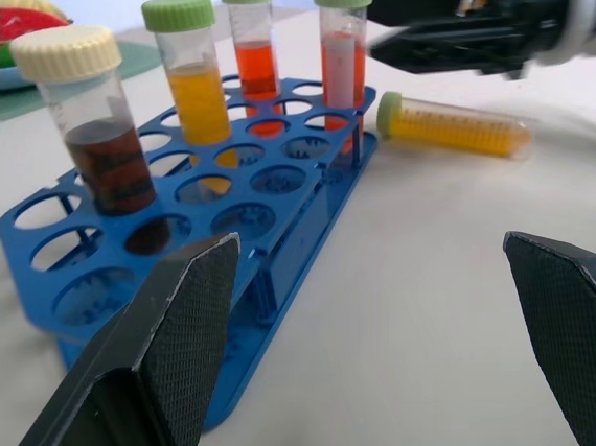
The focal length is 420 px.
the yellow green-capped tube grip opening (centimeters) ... 3.3
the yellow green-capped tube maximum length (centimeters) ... 11.2
